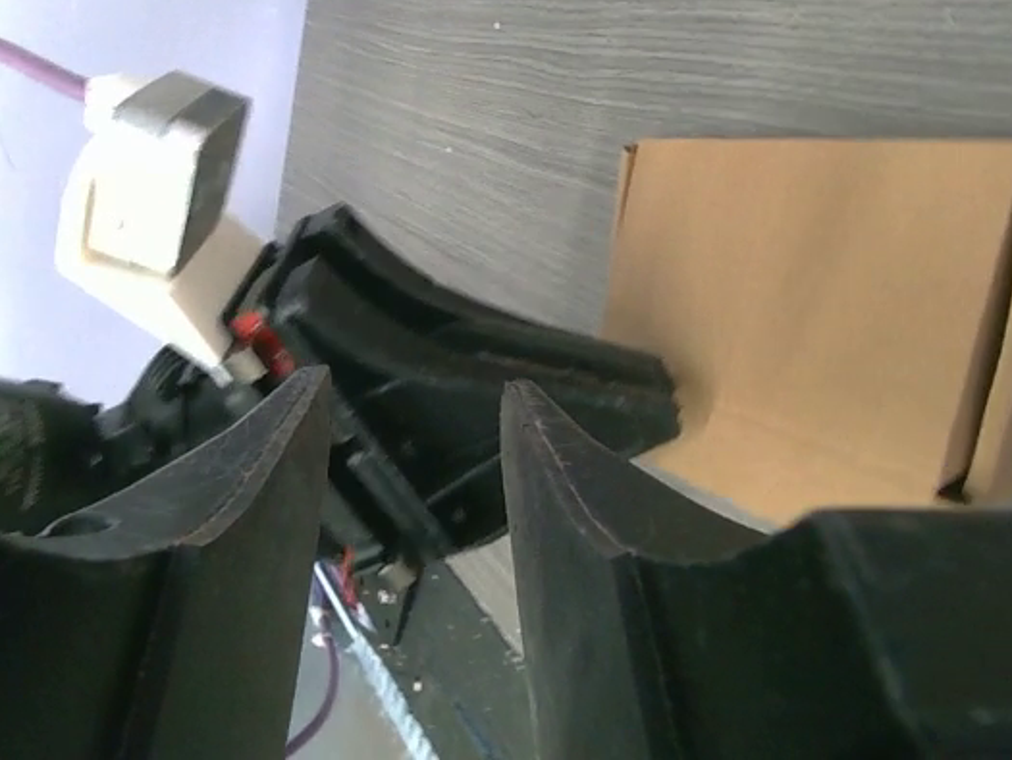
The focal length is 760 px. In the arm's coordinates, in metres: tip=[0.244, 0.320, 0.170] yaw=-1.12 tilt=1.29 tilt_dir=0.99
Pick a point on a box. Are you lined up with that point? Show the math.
Box: pixel (833, 292)
Going straight down, the gripper lands at: (794, 385)
Error right in the image ≈ 0.012 m
Error up in the image ≈ 0.024 m
Image right, in the arm's axes = (cos(yaw), sin(yaw)) = (cos(-1.12), sin(-1.12)) = (0.436, -0.900)
Image up, in the arm's axes = (-sin(yaw), cos(yaw)) = (0.900, 0.436)
Move = error right × image right + error up × image up = 0.012 × (0.436, -0.900) + 0.024 × (0.900, 0.436) = (0.027, 0.000) m
New position = tip + move = (0.244, 0.320) + (0.027, 0.000) = (0.271, 0.320) m
Length of the move = √(0.027² + 0.000²) = 0.027 m
Lined up (within 0.02 m)? 0.027 ≥ 0.02, so no
